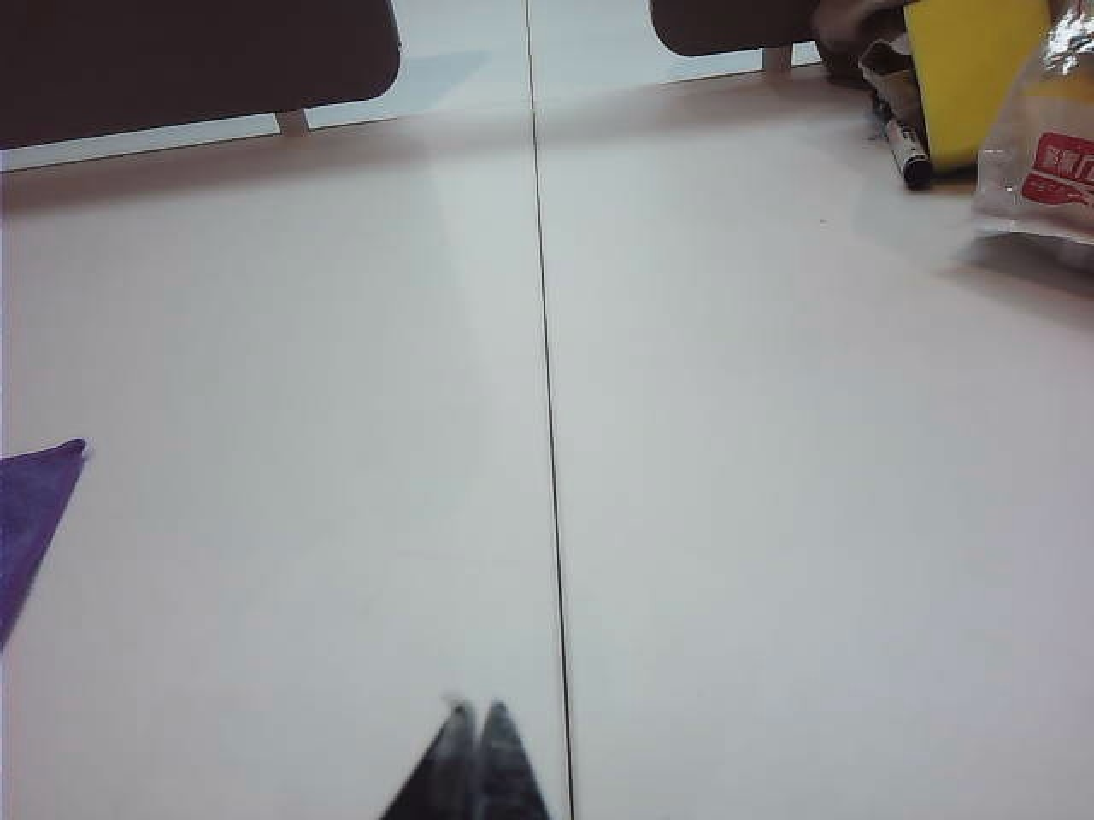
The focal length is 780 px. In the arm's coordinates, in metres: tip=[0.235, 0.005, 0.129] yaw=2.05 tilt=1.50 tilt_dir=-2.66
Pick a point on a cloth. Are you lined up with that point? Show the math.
Cloth: at (31, 504)
Going straight down, the gripper lands: below the image
Gap right in the image ≈ -0.216 m
Gap up in the image ≈ 0.170 m
Image right, in the arm's axes = (cos(yaw), sin(yaw)) = (cos(2.05), sin(2.05)) = (-0.461, 0.887)
Image up, in the arm's axes = (-sin(yaw), cos(yaw)) = (-0.887, -0.461)
Move = gap right × image right + gap up × image up = -0.216 × (-0.461, 0.887) + 0.170 × (-0.887, -0.461) = (-0.051, -0.270) m
Target = tip + move = (0.235, 0.005) + (-0.051, -0.270) = (0.184, -0.265) m
Length of the move = √((-0.051)² + (-0.270)²) = 0.275 m
Lined up (within 0.02 m)? 0.275 ≥ 0.02, so no
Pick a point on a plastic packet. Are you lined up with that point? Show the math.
Plastic packet: at (1046, 146)
Going straight down, the gripper lands: below the image
Gap right in the image ≈ 0.211 m
Gap up in the image ≈ 0.285 m
Image right, in the arm's axes = (cos(yaw), sin(yaw)) = (cos(2.05), sin(2.05)) = (-0.461, 0.887)
Image up, in the arm's axes = (-sin(yaw), cos(yaw)) = (-0.887, -0.461)
Move = gap right × image right + gap up × image up = 0.211 × (-0.461, 0.887) + 0.285 × (-0.887, -0.461) = (-0.350, 0.056) m
Target = tip + move = (0.235, 0.005) + (-0.350, 0.056) = (-0.115, 0.061) m
Length of the move = √((-0.350)² + 0.056²) = 0.354 m
Lined up (within 0.02 m)? 0.354 ≥ 0.02, so no
